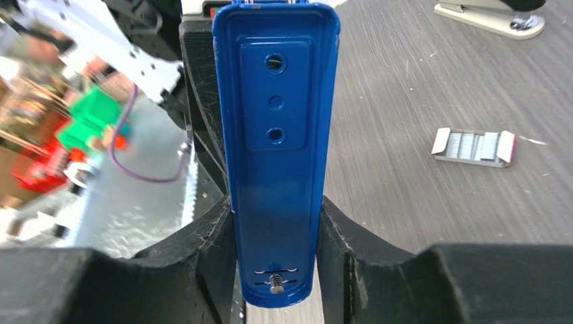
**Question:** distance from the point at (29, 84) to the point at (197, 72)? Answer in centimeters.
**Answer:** 370.5 cm.

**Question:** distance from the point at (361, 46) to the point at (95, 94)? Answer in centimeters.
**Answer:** 70.5 cm.

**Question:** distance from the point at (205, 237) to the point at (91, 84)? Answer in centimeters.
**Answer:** 98.8 cm.

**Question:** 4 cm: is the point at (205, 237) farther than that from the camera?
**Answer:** Yes.

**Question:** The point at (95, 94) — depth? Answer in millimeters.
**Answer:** 788 mm.

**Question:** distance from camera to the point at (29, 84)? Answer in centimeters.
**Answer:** 283.1 cm.

